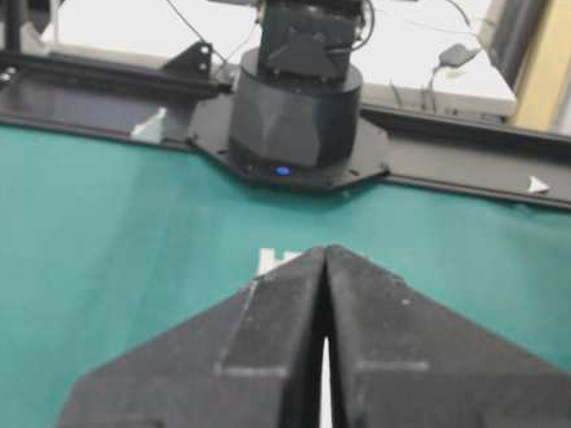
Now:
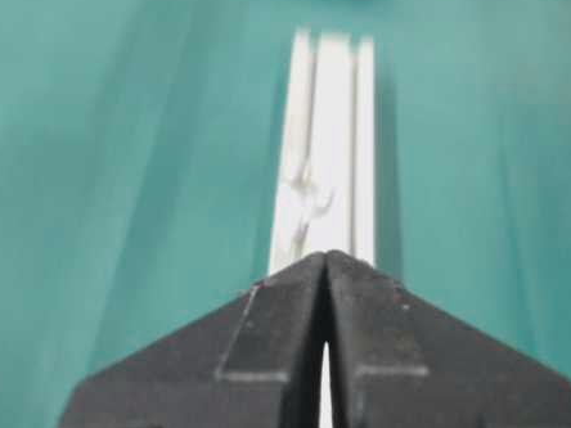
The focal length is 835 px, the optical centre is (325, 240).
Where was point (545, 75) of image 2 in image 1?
[495, 284]
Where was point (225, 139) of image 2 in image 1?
hidden
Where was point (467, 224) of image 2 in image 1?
hidden
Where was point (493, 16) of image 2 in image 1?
[444, 232]
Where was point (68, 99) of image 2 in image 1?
[45, 306]
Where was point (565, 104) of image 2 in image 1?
[515, 310]
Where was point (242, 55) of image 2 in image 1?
[212, 267]
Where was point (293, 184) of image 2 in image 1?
hidden
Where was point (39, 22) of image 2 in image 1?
[22, 238]
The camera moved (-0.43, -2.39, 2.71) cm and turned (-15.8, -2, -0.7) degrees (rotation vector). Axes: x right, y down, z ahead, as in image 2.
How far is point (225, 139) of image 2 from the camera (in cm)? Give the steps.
Same point in image 1: hidden, so can't triangulate
Estimated depth: about 56.0 cm
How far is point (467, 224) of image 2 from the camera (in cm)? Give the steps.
Same point in image 1: hidden, so can't triangulate
Estimated depth: about 54.1 cm
